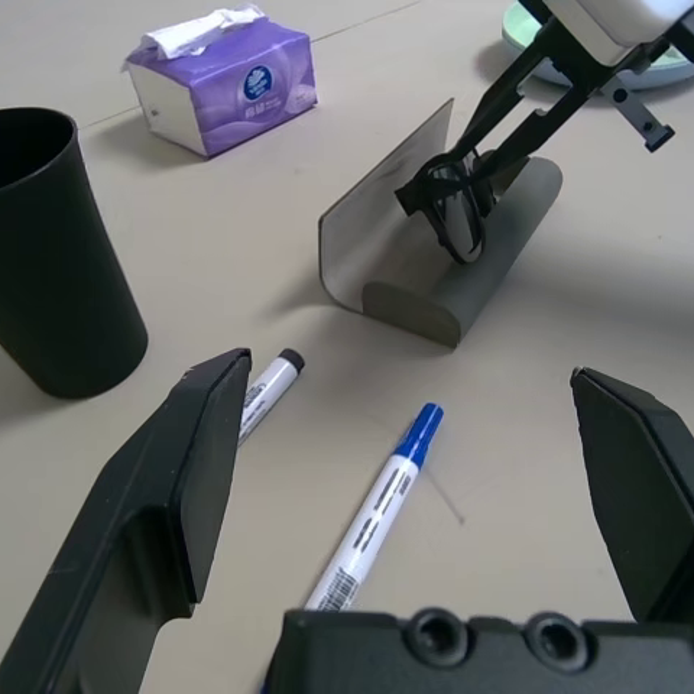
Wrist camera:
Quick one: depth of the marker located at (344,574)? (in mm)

208mm

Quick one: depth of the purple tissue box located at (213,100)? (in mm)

427mm

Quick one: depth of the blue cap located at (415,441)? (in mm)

247mm

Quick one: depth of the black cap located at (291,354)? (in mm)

286mm

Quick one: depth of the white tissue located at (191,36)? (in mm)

436mm

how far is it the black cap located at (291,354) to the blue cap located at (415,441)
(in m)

0.079m

